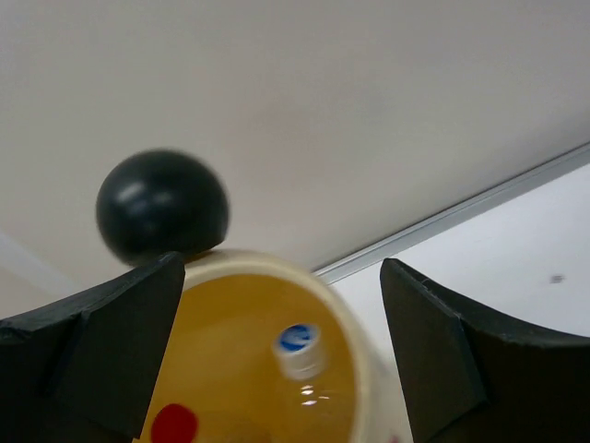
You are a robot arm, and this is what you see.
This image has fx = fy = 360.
- which of pixel [433, 309] and pixel [401, 319] does the camera see from farther away
- pixel [401, 319]
- Can you estimate how far pixel [102, 410] is from pixel [401, 298]?
- roughly 9.2 centimeters
- Camera distance of pixel [102, 410]?
- roughly 9.1 centimeters
- What's the camera depth reading for pixel [374, 157]?
- roughly 52.4 centimeters
- What depth does the camera see pixel [401, 298] at?
- roughly 12.1 centimeters
